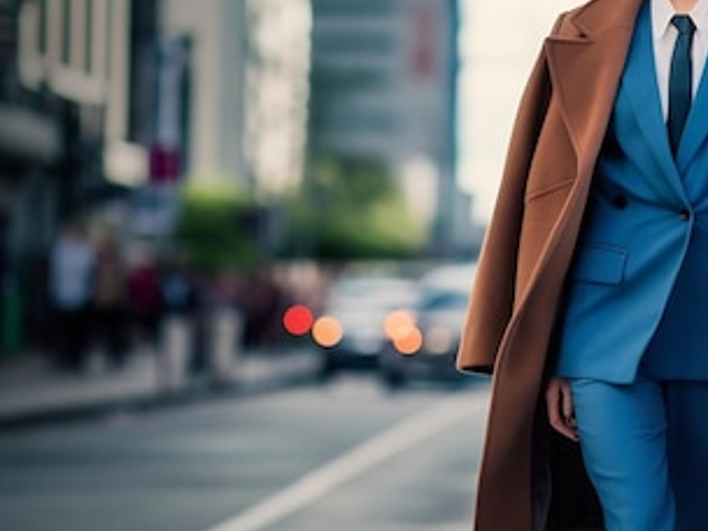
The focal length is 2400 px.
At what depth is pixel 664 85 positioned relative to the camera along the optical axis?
4795 mm

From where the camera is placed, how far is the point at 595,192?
15.7 ft

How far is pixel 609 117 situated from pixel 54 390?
2042 centimetres

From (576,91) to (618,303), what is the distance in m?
0.44

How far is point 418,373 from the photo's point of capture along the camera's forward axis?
31.9 meters

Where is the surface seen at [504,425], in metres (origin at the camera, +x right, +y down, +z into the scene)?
(0.30, 0.32, 4.78)

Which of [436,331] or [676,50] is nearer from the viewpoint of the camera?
[676,50]

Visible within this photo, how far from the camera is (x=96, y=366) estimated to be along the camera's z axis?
34609mm

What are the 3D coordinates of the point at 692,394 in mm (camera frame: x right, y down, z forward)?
(666, 254, 4713)

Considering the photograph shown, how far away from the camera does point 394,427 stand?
68.5 ft

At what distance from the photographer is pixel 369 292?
121 ft

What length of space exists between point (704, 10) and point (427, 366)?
88.0 ft

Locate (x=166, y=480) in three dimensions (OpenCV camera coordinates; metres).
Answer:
(-1.09, 1.25, 14.08)

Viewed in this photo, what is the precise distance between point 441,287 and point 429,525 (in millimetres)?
23090

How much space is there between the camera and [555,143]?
15.8 ft

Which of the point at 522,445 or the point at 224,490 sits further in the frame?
the point at 224,490

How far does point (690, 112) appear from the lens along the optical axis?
15.5 ft

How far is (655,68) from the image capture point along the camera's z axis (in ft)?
15.8

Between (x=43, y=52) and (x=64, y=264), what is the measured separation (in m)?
22.1

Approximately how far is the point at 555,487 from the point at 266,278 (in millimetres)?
45947

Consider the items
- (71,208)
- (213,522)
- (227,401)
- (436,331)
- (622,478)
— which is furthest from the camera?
(71,208)

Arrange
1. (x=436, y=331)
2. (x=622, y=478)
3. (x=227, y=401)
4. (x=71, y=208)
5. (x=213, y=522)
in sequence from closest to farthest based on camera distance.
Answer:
1. (x=622, y=478)
2. (x=213, y=522)
3. (x=227, y=401)
4. (x=436, y=331)
5. (x=71, y=208)

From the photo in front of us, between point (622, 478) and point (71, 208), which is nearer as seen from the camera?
point (622, 478)
